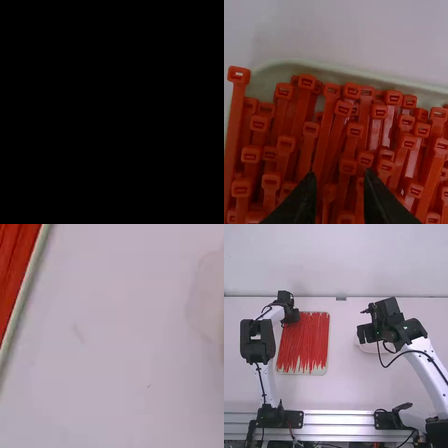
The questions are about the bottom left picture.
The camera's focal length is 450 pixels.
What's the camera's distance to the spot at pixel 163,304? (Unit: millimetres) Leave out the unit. 356
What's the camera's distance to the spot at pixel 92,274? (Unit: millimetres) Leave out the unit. 374
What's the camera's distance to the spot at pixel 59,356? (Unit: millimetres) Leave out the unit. 377
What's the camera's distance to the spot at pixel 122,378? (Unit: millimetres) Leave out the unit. 362
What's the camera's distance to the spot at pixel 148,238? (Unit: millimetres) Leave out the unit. 363
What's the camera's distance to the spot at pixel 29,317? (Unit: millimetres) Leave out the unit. 386
